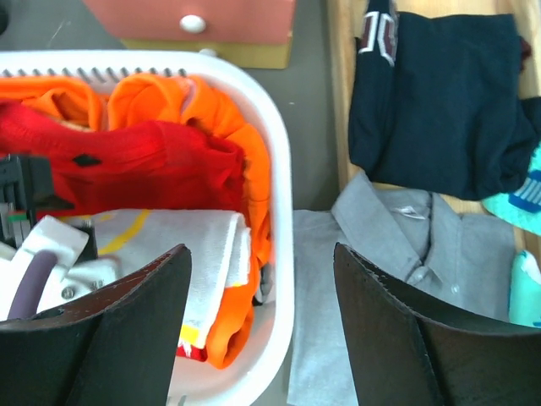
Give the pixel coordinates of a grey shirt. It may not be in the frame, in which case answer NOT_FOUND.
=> (397, 245)
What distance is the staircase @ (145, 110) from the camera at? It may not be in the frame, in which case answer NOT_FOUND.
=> NOT_FOUND
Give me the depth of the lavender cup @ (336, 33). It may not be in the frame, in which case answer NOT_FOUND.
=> NOT_FOUND
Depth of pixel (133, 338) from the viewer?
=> Approximately 84 mm.
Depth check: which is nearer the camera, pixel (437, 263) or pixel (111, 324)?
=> Pixel (111, 324).
